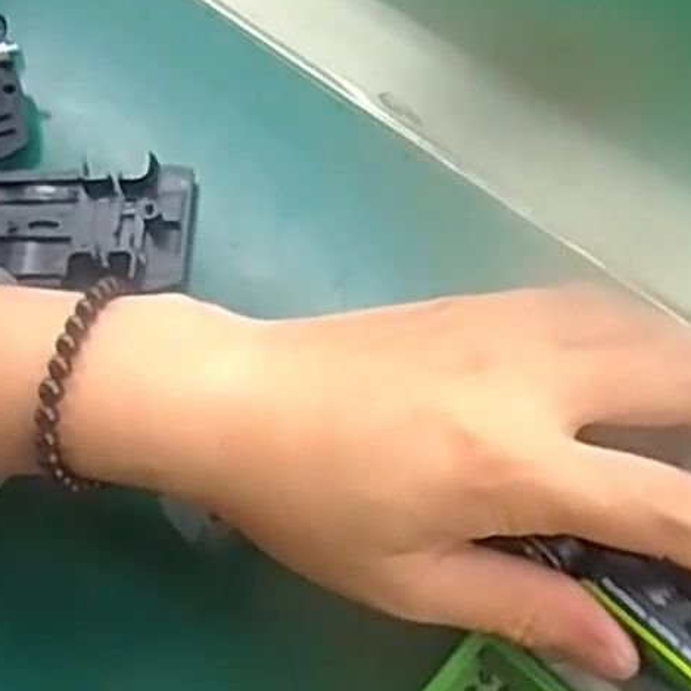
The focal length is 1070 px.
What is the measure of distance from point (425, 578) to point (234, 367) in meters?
0.07

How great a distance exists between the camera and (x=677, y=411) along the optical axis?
253mm

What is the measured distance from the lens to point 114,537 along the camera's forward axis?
31.3 cm

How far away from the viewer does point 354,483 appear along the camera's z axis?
0.24m

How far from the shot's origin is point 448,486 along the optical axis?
23.9 centimetres

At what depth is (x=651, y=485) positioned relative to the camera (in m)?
0.23

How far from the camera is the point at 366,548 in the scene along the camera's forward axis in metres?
0.25

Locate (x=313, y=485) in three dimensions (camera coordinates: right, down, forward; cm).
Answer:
(-0.7, 3.0, 24.8)

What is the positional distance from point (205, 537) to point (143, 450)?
0.07m

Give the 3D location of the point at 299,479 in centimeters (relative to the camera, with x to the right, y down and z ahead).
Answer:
(-1.0, 2.9, 24.8)

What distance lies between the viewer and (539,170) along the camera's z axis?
46.7 centimetres

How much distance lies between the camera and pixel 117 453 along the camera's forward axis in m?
0.26

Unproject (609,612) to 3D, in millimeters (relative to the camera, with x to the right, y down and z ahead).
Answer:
(59, 59, 256)

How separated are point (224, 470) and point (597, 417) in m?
0.09

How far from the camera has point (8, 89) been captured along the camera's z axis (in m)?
0.36

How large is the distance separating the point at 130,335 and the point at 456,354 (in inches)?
3.17

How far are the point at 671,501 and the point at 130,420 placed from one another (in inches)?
4.75
